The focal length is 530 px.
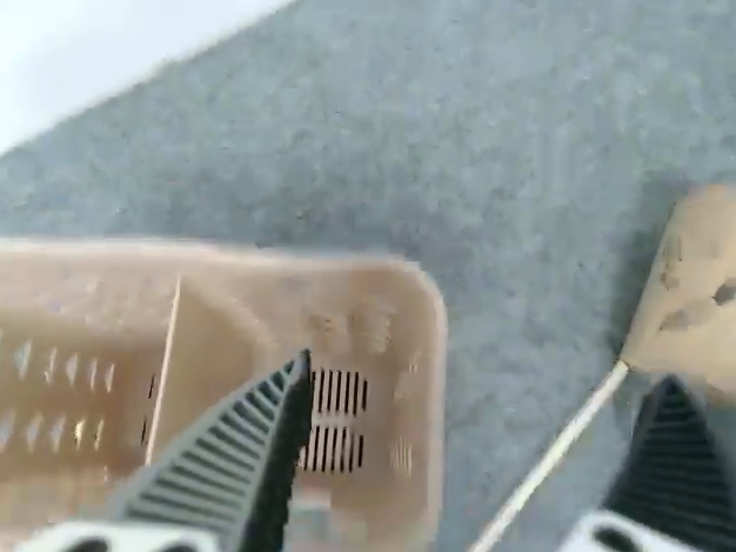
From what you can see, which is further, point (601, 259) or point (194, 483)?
point (601, 259)

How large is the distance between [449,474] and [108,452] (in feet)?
0.54

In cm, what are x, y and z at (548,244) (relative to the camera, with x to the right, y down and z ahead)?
(9.2, -1.6, 27.0)

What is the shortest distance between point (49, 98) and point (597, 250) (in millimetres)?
313

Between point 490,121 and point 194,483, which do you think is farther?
point 490,121

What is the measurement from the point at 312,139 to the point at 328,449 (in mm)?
162

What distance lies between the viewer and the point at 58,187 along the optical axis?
0.964 feet

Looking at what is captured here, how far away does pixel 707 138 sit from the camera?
0.28 meters

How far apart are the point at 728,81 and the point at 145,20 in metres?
0.33

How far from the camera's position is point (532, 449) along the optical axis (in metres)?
0.25

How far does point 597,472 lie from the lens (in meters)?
0.25

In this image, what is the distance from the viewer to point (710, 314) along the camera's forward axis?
224 millimetres

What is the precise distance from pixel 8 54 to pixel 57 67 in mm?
30

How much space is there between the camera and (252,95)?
0.977ft

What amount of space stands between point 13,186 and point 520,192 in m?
0.28

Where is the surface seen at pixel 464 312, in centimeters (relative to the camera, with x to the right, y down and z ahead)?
(4.9, 1.8, 26.7)

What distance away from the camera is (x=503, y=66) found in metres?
0.29

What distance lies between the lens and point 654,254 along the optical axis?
26.6 centimetres

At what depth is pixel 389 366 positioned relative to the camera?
264 mm

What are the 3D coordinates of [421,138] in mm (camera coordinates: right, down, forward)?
(29, -74, 287)

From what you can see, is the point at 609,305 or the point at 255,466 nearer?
the point at 255,466
